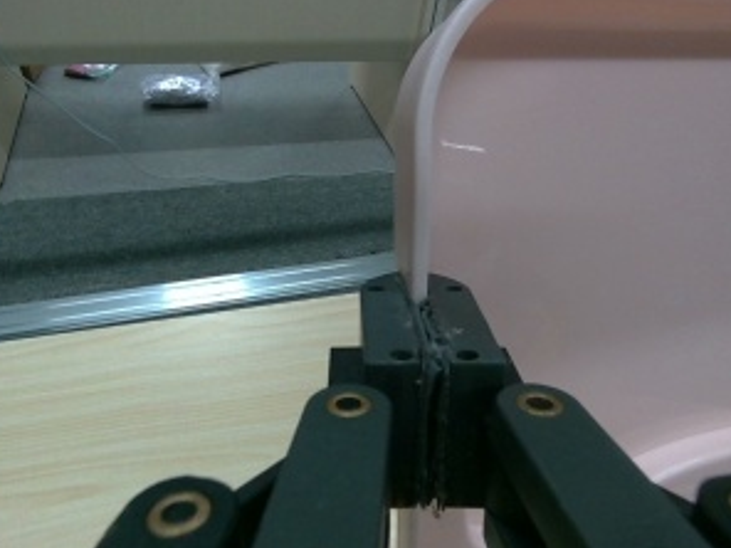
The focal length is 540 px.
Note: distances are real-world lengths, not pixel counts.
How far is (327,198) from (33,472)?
1.324m

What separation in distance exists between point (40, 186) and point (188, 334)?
1.361 m

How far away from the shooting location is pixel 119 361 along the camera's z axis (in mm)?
340

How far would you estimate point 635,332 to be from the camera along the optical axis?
189 millimetres

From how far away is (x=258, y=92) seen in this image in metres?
1.991

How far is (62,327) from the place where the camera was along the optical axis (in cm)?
111.5

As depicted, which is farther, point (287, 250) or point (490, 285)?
point (287, 250)

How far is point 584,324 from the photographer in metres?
0.184

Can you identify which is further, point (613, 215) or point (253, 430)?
point (253, 430)

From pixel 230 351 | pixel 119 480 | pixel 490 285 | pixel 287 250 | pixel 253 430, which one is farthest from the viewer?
pixel 287 250

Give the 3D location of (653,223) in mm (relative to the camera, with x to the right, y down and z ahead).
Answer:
(98, -17, 181)

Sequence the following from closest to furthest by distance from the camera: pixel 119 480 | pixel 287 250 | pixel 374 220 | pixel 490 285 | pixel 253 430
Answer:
1. pixel 490 285
2. pixel 119 480
3. pixel 253 430
4. pixel 287 250
5. pixel 374 220

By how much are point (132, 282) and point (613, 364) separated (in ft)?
4.028

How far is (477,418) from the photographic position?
0.079 meters

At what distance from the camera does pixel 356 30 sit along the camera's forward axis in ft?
4.701

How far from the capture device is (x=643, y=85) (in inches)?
6.63

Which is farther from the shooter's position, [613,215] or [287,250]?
[287,250]

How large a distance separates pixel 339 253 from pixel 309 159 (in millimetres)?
449

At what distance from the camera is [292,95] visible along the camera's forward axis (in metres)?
2.014

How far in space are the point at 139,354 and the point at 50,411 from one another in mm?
59

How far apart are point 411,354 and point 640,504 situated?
0.038m

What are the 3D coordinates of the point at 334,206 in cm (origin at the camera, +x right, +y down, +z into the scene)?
(-8.8, -19.4, 154.3)

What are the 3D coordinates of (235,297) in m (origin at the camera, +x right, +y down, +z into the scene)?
(-0.294, 0.054, 1.219)
